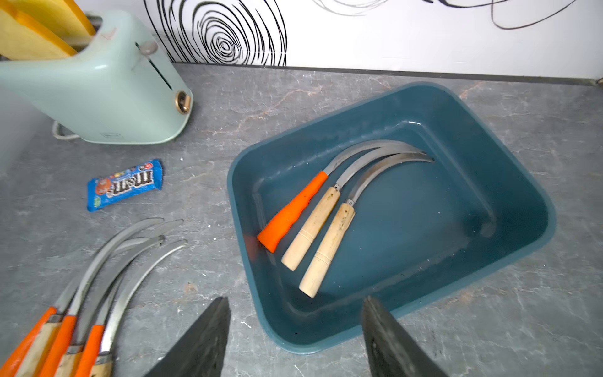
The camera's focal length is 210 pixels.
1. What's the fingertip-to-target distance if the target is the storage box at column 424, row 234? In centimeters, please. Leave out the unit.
27.4
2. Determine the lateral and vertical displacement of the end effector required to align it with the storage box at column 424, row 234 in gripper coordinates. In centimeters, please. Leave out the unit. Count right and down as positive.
[18.0, 10.1]
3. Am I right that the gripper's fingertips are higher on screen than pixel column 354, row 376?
yes
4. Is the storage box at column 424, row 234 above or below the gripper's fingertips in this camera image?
above
